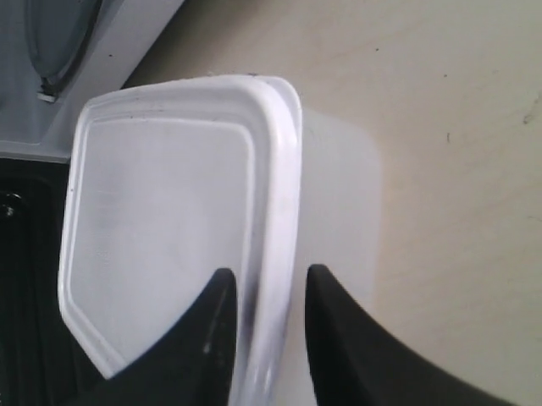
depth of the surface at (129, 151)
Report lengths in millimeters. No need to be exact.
200 mm.
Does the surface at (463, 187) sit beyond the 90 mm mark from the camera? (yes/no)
Yes.
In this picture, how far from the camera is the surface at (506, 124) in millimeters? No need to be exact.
134 mm.
